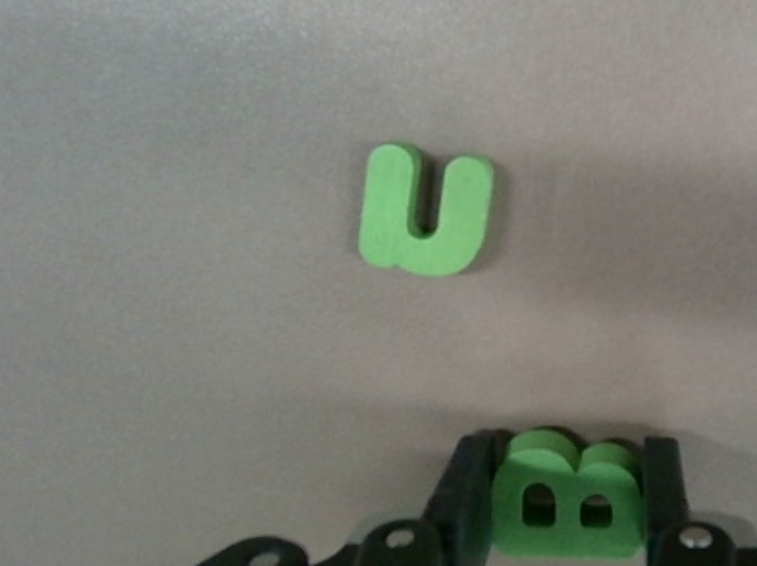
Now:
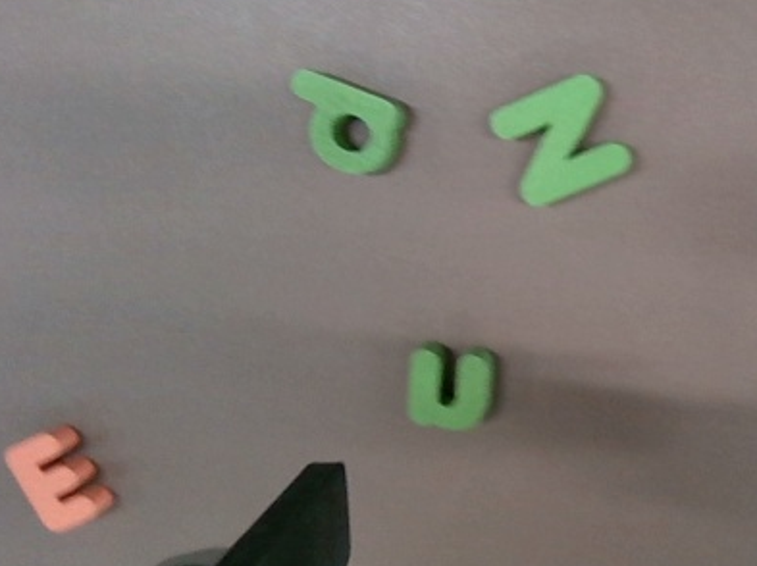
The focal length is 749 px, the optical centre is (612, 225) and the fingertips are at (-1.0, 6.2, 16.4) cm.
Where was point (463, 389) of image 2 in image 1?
[447, 216]
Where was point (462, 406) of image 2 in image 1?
[443, 240]
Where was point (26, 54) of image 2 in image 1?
out of view
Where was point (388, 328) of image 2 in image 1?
[336, 119]
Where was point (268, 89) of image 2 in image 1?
out of view
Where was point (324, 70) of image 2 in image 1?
out of view
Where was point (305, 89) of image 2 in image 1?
out of view
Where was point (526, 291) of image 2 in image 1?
[556, 69]
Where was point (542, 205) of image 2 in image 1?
out of view
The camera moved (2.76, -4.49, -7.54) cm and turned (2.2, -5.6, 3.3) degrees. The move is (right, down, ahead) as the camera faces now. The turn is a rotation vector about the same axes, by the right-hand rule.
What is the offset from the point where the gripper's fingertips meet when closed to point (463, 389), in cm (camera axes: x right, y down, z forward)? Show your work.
Match in image 1: (447, 216)
Lens distortion: small
Without the rotation = (447, 216) rotated by (-2.2, 5.6, -3.3) degrees = (523, 252)
Shift in y = 252 − 389 = -137 px
Pixels from centre = 252 − 225 = 27 px
Depth = (focal length × move down − pixels from centre × move ahead) ÷ shift = (749 × (-4.49) − 27 × (-7.54)) ÷ (-137) = (-3363.01 − (-203.58)) ÷ (-137) = -3159.43 ÷ (-137) = 23.1 cm
Right of the camera = (x − centre x) × depth ÷ focal length = (463 − 612) × 23.1 ÷ 749 = -4.6 cm
Down from the camera = (y − centre y) × depth ÷ focal length = (389 − 225) × 23.1 ÷ 749 = 5.1 cm
Offset = (right, down, depth) − fingertips = (-4.6, 5.1, 23.1) − (-1.0, 6.2, 16.4) = (-3.6, -1.1, 6.7) cm
Would closing now pinch that exact spot? no
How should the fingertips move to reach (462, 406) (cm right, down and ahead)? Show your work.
Match in image 1: (443, 240)
Lens distortion: small
Without the rotation = (443, 240) rotated by (-2.2, 5.6, -3.3) degrees = (520, 276)
Shift in y = 276 − 406 = -130 px
Pixels from centre = 276 − 225 = 51 px
Depth = (focal length × move down − pixels from centre × move ahead) ÷ shift = (749 × (-4.49) − 51 × (-7.54)) ÷ (-130) = (-3363.01 − (-384.54)) ÷ (-130) = -2978.47 ÷ (-130) = 22.9 cm
Right of the camera = (x − centre x) × depth ÷ focal length = (462 − 612) × 22.9 ÷ 749 = -4.6 cm
Down from the camera = (y − centre y) × depth ÷ focal length = (406 − 225) × 22.9 ÷ 749 = 5.5 cm
Offset = (right, down, depth) − fingertips = (-4.6, 5.5, 22.9) − (-1.0, 6.2, 16.4) = (-3.6, -0.7, 6.5) cm
Would closing now pinch that exact spot? no
